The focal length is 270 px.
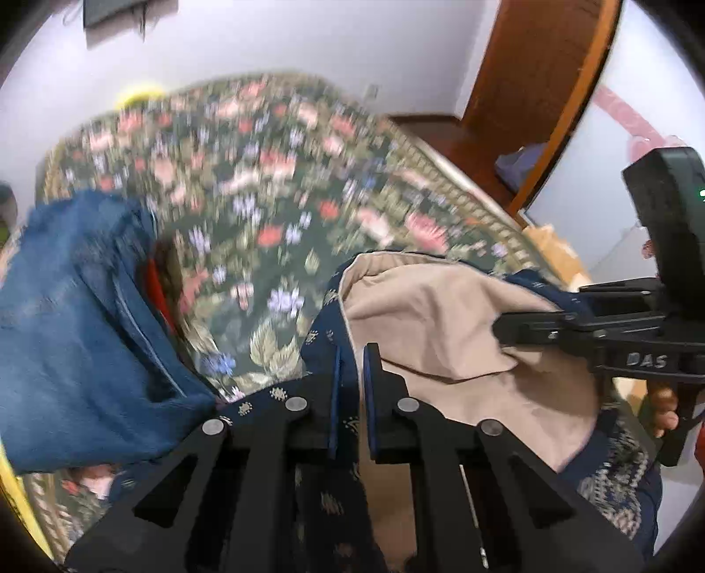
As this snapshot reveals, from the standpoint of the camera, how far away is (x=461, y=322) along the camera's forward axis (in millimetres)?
145

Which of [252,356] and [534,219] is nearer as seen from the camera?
[252,356]

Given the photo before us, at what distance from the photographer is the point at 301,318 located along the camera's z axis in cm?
19.6

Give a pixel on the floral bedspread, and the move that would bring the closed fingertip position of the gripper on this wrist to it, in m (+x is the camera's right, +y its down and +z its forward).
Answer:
(264, 184), offset (-0.086, -0.134, 0.117)

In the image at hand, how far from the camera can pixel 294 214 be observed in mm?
229

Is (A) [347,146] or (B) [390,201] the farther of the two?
(A) [347,146]

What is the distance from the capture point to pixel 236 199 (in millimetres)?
243

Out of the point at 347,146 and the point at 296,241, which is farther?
the point at 347,146

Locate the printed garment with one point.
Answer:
[326, 493]

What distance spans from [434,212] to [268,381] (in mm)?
254

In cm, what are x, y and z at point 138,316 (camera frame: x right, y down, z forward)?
(-13.4, 2.0, 13.1)

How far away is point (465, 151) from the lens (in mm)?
1473

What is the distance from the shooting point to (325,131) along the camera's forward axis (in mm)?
363

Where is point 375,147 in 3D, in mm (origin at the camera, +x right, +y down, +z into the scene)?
(40, -224, 403)

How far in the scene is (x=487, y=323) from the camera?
0.483ft

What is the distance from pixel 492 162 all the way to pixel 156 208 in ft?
5.914

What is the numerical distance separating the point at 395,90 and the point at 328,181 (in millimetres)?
1551

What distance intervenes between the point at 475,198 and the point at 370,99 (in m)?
1.345

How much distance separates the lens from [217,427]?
0.200ft
